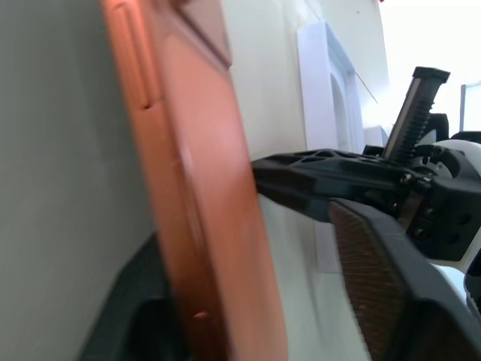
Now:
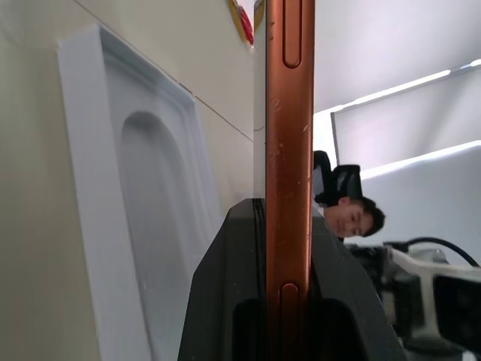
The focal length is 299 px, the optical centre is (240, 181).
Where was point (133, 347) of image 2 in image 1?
hidden
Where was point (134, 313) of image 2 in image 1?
hidden
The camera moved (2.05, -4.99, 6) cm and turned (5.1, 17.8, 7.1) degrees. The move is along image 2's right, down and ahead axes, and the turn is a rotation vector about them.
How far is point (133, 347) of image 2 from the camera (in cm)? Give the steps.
Match in image 1: hidden, so can't triangulate
Depth by eye ≈ 11.6 cm
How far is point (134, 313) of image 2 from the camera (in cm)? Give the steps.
Match in image 1: hidden, so can't triangulate
Depth by eye ≈ 12.0 cm
